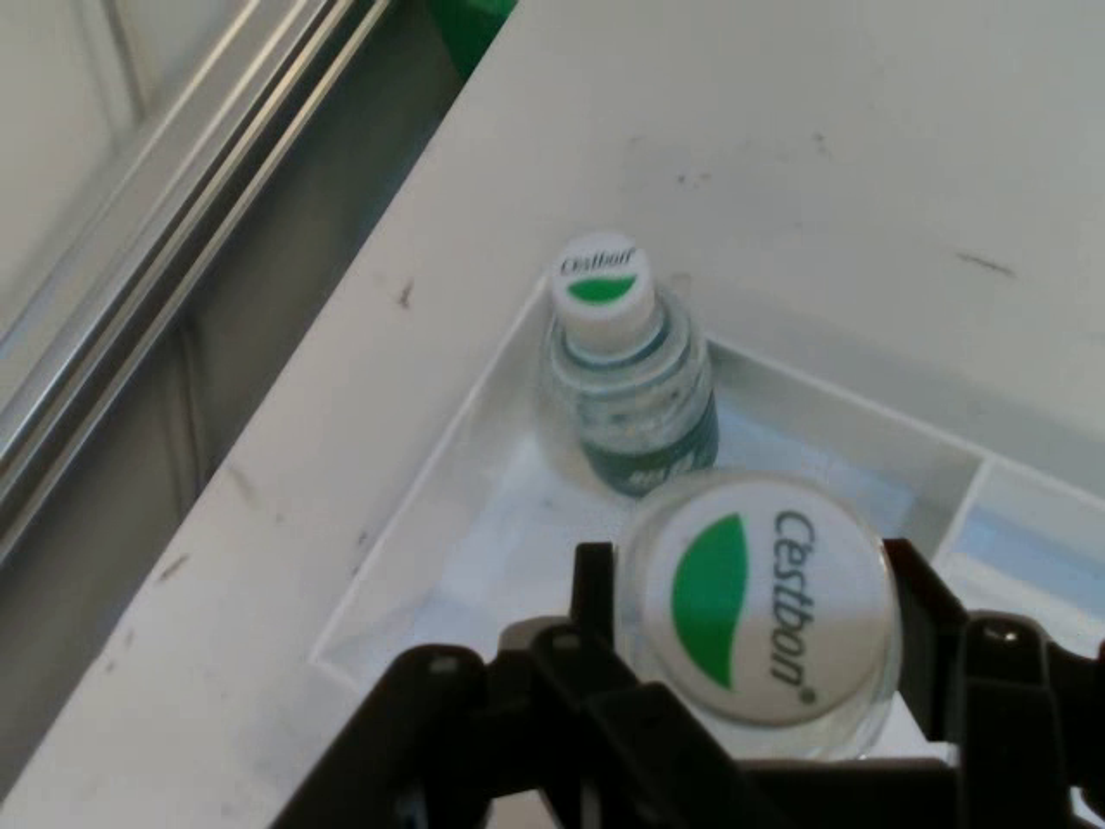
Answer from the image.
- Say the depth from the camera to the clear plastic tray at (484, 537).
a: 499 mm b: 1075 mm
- a
